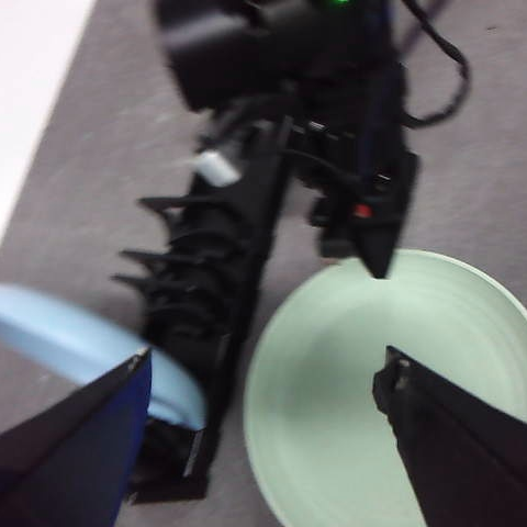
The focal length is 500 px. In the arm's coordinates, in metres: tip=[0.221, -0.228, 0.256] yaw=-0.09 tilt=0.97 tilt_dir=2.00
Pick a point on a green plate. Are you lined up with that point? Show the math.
Green plate: pixel (321, 444)
Going straight down, the gripper lands at: (512, 454)
Error right in the picture ≈ -0.134 m
Error up in the picture ≈ 0.014 m
Picture right, in the arm's axes = (cos(yaw), sin(yaw)) = (cos(-0.09), sin(-0.09)) = (0.996, -0.090)
Picture up, in the arm's axes = (-sin(yaw), cos(yaw)) = (0.090, 0.996)
Move = error right × picture right + error up × picture up = -0.134 × (0.996, -0.090) + 0.014 × (0.090, 0.996) = (-0.132, 0.026) m
Target = tip + move = (0.221, -0.228) + (-0.132, 0.026) = (0.089, -0.202) m
Distance to move = √((-0.132)² + 0.026²) = 0.135 m
Lined up (within 0.02 m)? 0.135 ≥ 0.02, so no
